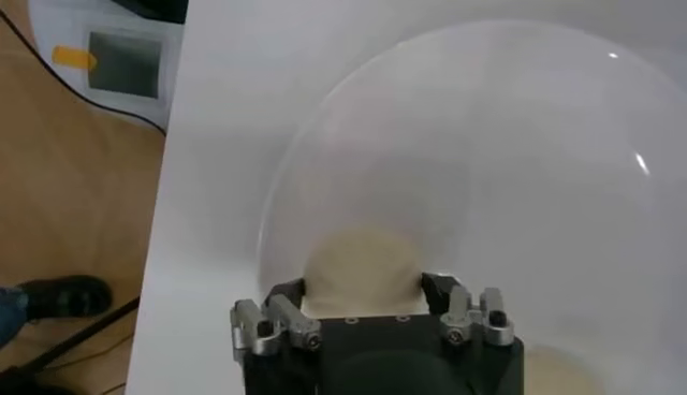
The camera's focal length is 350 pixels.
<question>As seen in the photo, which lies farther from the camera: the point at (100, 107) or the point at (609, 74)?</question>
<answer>The point at (100, 107) is deeper.</answer>
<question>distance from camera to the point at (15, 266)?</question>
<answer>The camera is 40.1 inches from the point at (15, 266).</answer>
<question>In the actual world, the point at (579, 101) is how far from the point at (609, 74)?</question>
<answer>That's roughly 0.9 inches.</answer>
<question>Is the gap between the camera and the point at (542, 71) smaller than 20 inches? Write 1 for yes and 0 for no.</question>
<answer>1</answer>
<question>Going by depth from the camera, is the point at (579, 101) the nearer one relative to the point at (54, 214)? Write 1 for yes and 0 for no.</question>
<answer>1</answer>
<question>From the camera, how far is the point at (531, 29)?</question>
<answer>It's roughly 8.9 inches from the lens.</answer>
